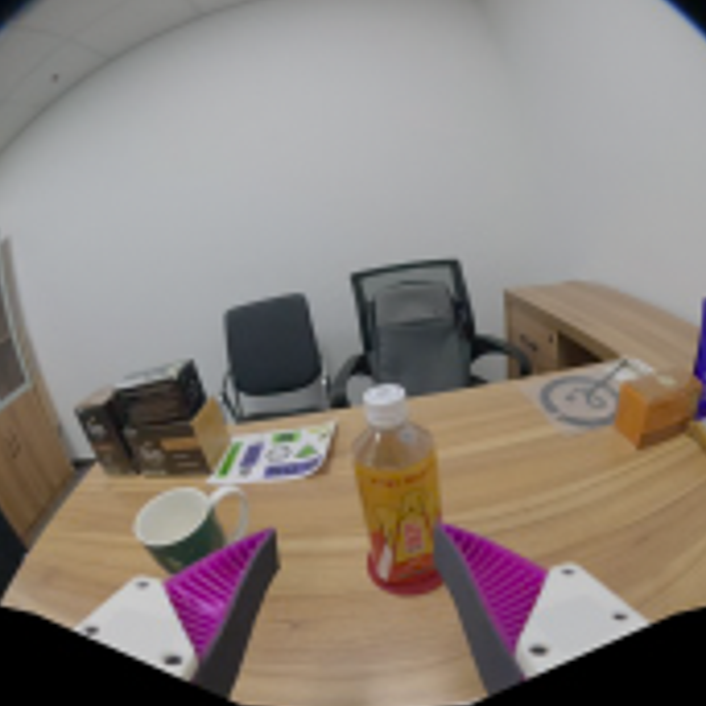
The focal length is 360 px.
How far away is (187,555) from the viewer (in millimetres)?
262

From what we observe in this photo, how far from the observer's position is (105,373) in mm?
1671

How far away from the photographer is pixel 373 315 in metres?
1.252

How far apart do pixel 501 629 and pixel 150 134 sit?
1.980m

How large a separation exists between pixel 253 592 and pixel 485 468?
0.388 m

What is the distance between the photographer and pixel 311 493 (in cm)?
44.1

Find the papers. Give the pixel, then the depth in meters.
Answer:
(266, 452), 0.553 meters

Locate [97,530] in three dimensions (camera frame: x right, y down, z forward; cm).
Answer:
(-39.7, 25.8, 39.3)

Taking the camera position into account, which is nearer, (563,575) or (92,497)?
(563,575)

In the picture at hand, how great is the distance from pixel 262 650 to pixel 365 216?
1544 mm

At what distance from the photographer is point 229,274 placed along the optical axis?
1557 mm

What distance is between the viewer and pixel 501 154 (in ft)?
4.636

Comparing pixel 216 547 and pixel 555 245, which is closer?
pixel 216 547

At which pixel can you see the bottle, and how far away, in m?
[398,493], 0.234 m

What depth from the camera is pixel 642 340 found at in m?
0.687

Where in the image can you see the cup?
[183,526]

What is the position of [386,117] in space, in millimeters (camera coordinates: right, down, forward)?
(141, -1064, 1356)

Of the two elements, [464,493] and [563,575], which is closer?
[563,575]

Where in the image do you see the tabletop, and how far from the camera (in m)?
(555, 480), 0.370 m

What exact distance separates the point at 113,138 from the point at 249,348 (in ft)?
4.608

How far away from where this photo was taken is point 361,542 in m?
0.348
